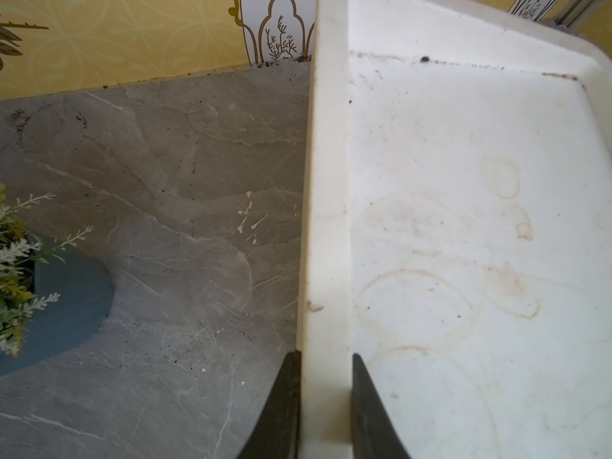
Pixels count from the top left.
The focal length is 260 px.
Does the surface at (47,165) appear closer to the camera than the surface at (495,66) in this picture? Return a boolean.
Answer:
False
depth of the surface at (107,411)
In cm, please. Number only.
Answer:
30.3
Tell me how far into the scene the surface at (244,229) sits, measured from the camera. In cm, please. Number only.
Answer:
36.5
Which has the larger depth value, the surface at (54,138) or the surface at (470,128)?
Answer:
surface at (54,138)
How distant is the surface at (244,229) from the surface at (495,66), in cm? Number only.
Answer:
31.0
